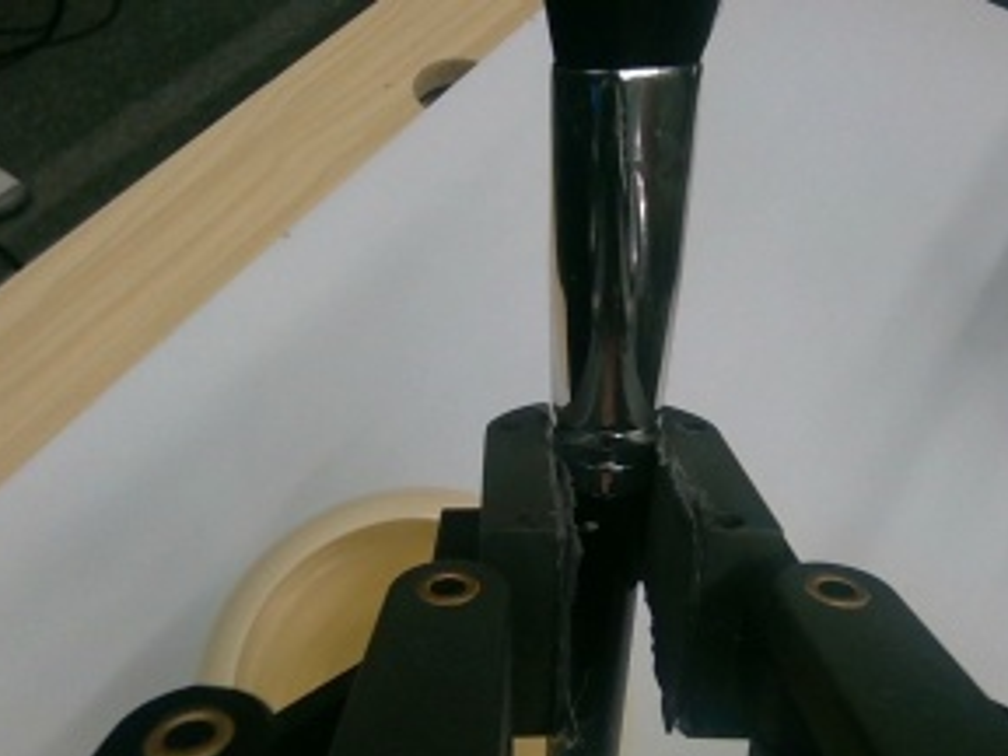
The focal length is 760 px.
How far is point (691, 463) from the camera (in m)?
0.093
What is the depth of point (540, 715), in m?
0.082
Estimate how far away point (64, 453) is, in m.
0.294
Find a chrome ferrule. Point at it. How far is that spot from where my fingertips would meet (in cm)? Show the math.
Where the fingertips would meet: at (593, 470), depth ≈ 11.4 cm
Chrome ferrule: at (624, 110), depth ≈ 7.6 cm
Ahead = object depth − fingertip depth = 7.6 − 11.4 = -3.8 cm
Right of the fingertips ≈ 0.0 cm
Down from the fingertips ≈ -3.9 cm
Total distance = √(ahead² + right² + down²) = √((-3.8)² + 0.0² + (-3.9)²) = 5.4 cm
